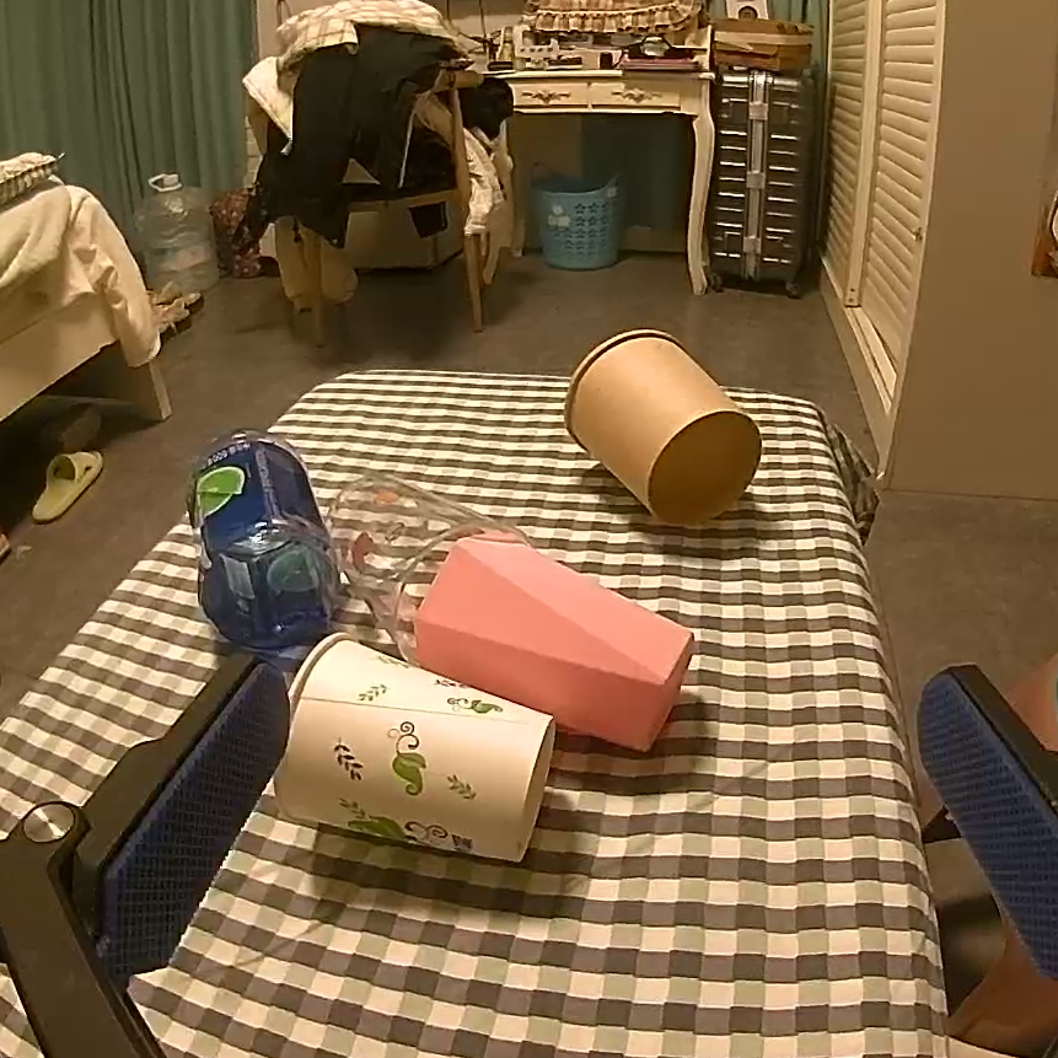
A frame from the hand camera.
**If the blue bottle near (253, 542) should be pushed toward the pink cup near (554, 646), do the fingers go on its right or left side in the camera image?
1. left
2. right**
1

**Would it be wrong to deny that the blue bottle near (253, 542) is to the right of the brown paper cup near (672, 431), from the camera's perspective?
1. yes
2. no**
2

